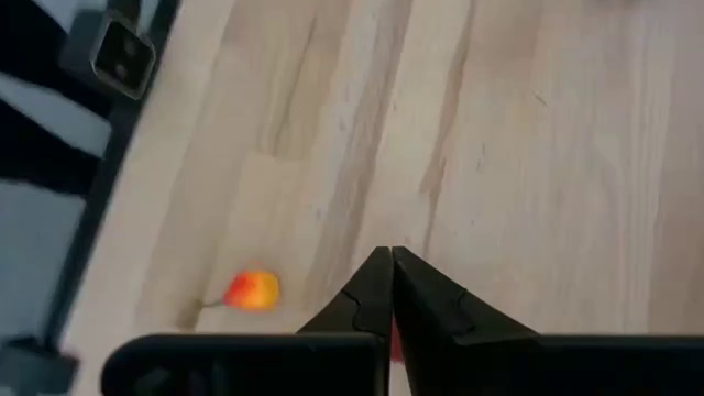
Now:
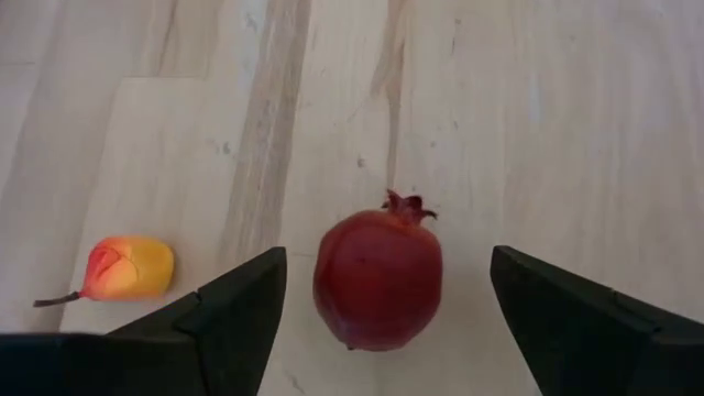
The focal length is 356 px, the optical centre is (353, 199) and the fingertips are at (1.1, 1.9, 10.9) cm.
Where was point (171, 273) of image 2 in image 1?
[278, 293]
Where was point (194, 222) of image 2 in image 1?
[291, 261]
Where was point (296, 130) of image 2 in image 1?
[366, 211]
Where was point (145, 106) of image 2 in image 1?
[264, 174]
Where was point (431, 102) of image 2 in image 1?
[458, 204]
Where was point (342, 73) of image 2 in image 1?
[402, 174]
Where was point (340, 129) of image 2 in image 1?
[396, 212]
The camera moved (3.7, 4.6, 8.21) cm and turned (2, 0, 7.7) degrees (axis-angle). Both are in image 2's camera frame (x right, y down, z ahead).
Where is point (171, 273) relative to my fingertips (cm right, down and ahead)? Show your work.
Same point in image 1: (278, 293)
Lens distortion: small
Without the rotation = (278, 293) rotated by (-2, 0, -7.7) degrees = (291, 316)
Parallax in x = 291 - 171 = 120 px
Pixels from centre = 291 - 353 = -62 px
Depth = (focal length * move right - pixels from centre * move ahead) / parallax = (356 * 3.7 - (-62) * 8.21) / 120 = (1317.2 - (-509.02)) / 120 = 1826.22 / 120 = 15.2 cm
Right of the camera = (x - centre x) * depth / focal length = (171 - 353) * 15.2 / 356 = -7.8 cm
Down from the camera = (y - centre y) * depth / focal length = (273 - 199) * 15.2 / 356 = 3.2 cm
Offset = (right, down, depth) - fingertips = (-7.8, 3.2, 15.2) - (1.1, 1.9, 10.9) = (-8.9, 1.3, 4.3) cm
Between the fingers? no
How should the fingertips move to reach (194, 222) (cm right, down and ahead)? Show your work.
Same point in image 1: (291, 261)
Lens distortion: small
Without the rotation = (291, 261) rotated by (-2, 0, -7.7) degrees = (300, 282)
Parallax in x = 300 - 194 = 106 px
Pixels from centre = 300 - 353 = -53 px
Depth = (focal length * move right - pixels from centre * move ahead) / parallax = (356 * 3.7 - (-53) * 8.21) / 106 = (1317.2 - (-435.13)) / 106 = 1752.33 / 106 = 16.5 cm
Right of the camera = (x - centre x) * depth / focal length = (194 - 353) * 16.5 / 356 = -7.4 cm
Down from the camera = (y - centre y) * depth / focal length = (222 - 199) * 16.5 / 356 = 1.1 cm
Offset = (right, down, depth) - fingertips = (-7.4, 1.1, 16.5) - (1.1, 1.9, 10.9) = (-8.5, -0.8, 5.6) cm
Between the fingers? no
